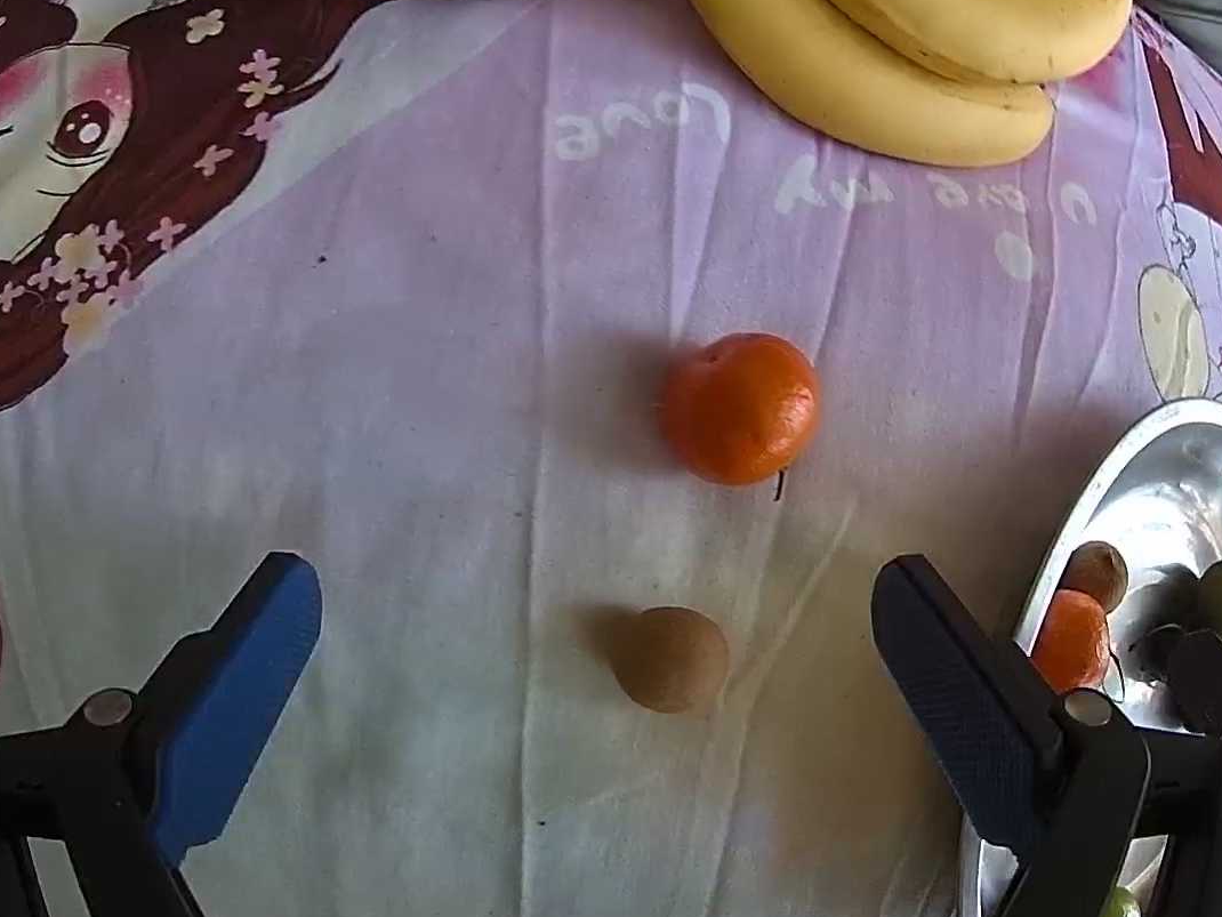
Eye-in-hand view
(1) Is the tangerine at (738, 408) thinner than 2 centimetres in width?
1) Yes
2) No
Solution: 2) No
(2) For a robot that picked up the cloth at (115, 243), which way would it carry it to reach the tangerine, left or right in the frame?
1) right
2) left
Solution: 1) right
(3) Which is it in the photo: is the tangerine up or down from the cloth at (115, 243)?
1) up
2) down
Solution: 2) down
